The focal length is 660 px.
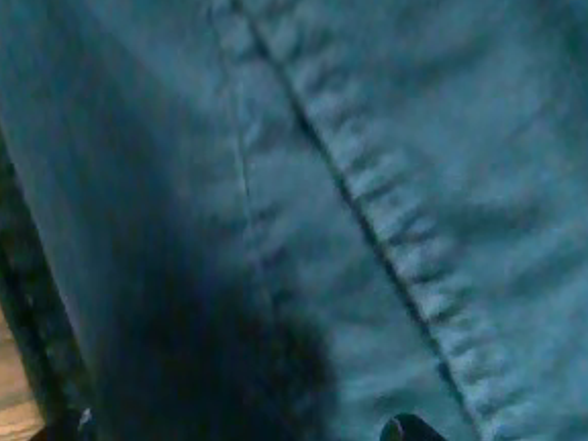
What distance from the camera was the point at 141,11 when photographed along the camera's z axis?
0.328 ft

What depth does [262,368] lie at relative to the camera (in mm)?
113

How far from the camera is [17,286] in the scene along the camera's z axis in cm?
11.1

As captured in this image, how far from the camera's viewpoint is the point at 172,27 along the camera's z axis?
0.332ft

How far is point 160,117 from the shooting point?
0.337ft

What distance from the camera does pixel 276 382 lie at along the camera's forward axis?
114 mm

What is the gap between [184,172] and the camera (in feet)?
0.34

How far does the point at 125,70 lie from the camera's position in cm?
10.1
